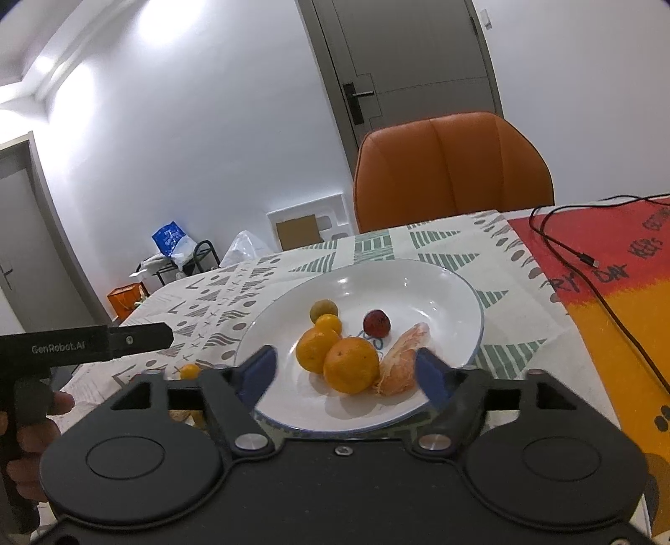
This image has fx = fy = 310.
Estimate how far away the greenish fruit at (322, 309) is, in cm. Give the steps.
Actual span ≈ 2.9 cm
Endpoints: (309, 313), (336, 306)
Span in pixels = √((336 − 309)² + (313 − 306)²) = 28 px
Depth = focal length × actual span / span in pixels = 310 × 2.9 / 28 = 32.1 cm
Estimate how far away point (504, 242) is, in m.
0.34
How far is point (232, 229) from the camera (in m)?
1.88
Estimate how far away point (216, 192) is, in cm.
177.4
